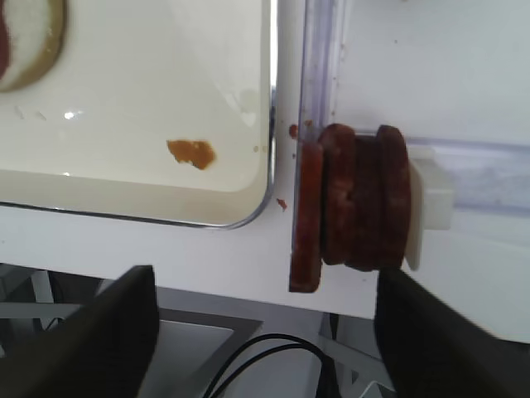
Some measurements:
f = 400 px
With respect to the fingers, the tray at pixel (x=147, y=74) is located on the left.
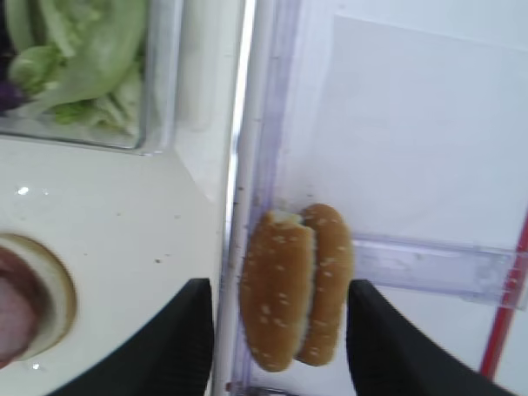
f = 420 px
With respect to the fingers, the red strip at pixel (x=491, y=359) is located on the right.
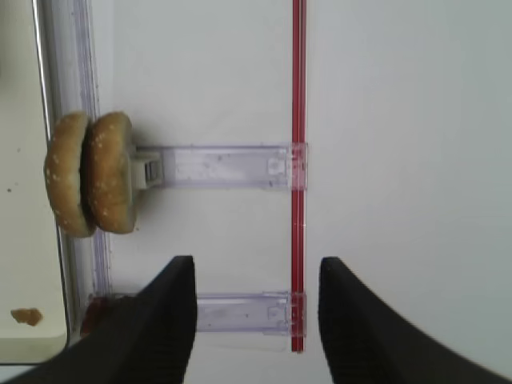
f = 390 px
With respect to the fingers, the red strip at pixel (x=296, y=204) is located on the right.
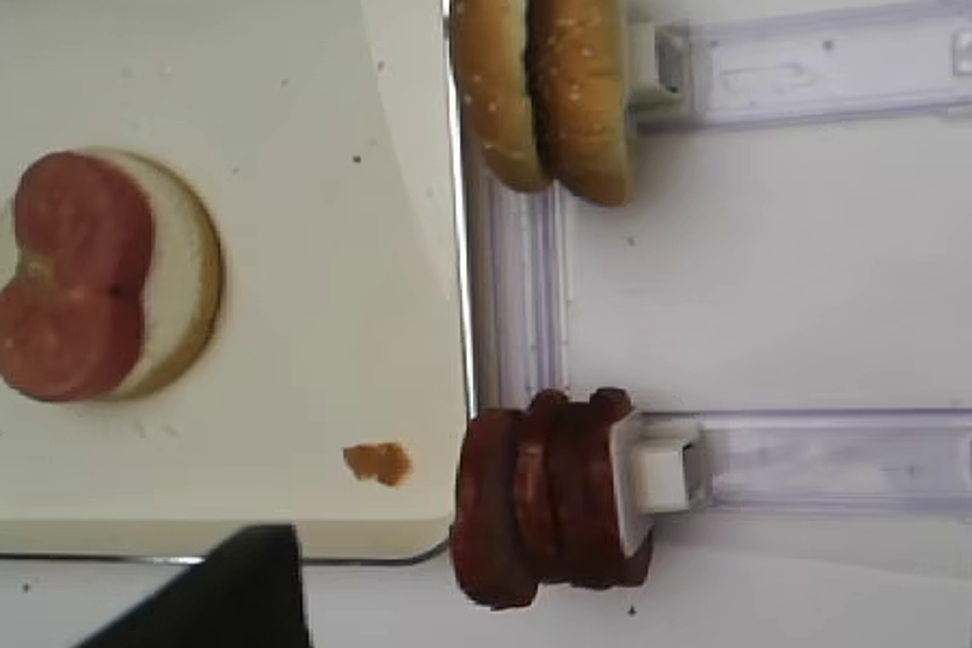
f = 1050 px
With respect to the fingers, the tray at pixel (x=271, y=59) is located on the left.
